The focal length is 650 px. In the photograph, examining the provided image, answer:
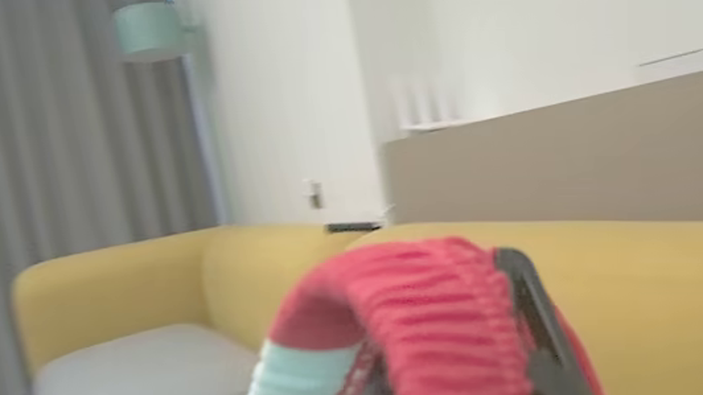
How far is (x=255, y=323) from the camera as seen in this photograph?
6.718 feet

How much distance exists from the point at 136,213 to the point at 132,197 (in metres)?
0.082

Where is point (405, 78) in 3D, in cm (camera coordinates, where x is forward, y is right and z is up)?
(188.4, 15.8, 34.4)

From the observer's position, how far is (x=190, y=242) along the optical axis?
8.919 ft

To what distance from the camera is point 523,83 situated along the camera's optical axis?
1.653 metres

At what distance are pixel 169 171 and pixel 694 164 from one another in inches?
118.09

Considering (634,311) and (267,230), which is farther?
(267,230)

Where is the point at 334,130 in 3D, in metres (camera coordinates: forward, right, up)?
(2.095, -0.046, 0.213)

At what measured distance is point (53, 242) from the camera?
331.4 cm

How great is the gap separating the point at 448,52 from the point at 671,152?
104.3 centimetres

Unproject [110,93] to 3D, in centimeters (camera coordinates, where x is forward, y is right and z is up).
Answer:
(345.6, -116.8, 51.3)

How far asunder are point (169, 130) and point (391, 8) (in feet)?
6.467

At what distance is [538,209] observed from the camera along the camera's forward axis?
1297 mm

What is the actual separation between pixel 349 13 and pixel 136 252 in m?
1.357

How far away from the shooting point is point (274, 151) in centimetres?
263.3

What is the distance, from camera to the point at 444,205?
1622 mm

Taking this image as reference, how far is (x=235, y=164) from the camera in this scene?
3.129 m

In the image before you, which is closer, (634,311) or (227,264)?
(634,311)

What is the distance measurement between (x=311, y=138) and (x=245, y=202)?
91.5 cm

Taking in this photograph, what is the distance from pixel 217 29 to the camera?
3016 mm
